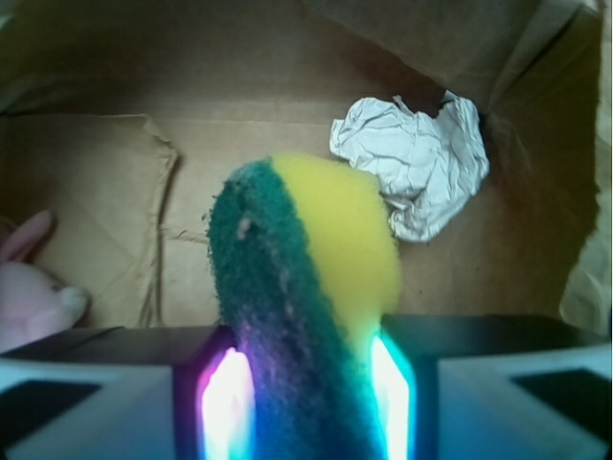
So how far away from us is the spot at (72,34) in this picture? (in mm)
120 mm, roughly.

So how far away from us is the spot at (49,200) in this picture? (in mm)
148 mm, roughly.

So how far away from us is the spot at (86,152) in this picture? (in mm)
151 mm, roughly.

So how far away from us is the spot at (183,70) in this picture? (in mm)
152 mm, roughly.

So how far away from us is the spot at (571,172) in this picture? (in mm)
88 mm, roughly.

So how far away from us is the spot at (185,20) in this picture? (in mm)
129 mm, roughly.

